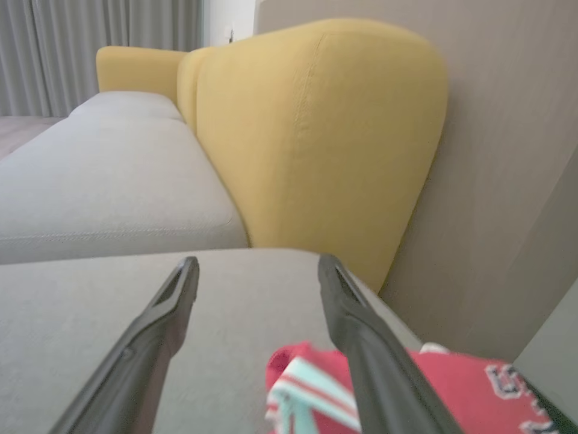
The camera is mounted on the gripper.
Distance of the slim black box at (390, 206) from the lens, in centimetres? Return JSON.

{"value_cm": null}

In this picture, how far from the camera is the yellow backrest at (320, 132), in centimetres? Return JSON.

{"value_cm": 46.6}

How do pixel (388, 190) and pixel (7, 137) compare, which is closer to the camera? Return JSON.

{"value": "pixel (388, 190)"}

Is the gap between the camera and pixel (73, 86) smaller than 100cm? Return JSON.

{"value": false}

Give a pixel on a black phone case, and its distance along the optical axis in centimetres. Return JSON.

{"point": null, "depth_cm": null}

